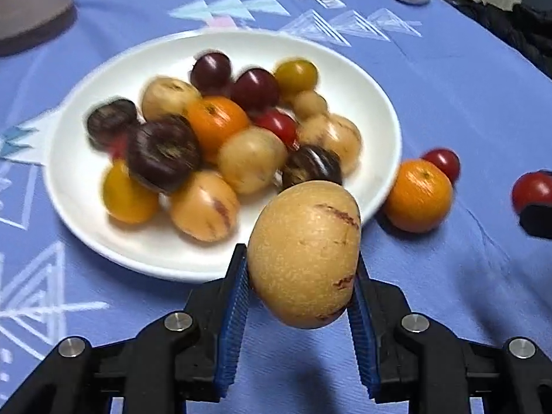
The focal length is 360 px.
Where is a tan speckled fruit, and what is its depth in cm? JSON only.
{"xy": [305, 254], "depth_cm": 9.1}
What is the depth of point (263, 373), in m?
0.159
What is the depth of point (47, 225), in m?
0.204
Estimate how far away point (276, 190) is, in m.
0.234
